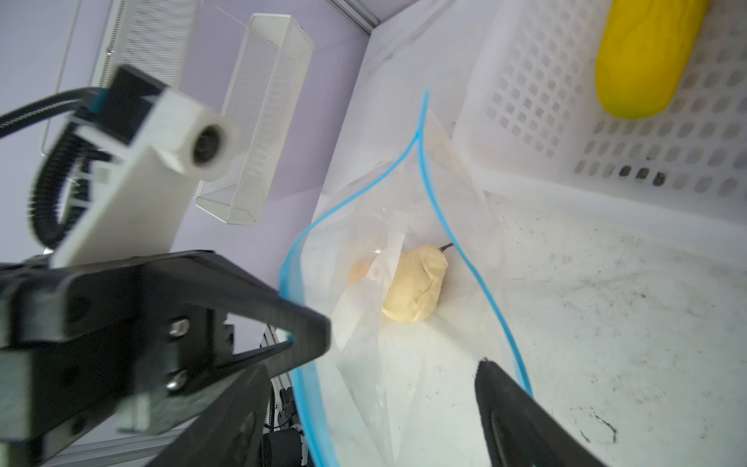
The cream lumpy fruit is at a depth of twenty-six centimetres.
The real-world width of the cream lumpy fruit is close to five centimetres.
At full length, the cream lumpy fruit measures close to eight centimetres.
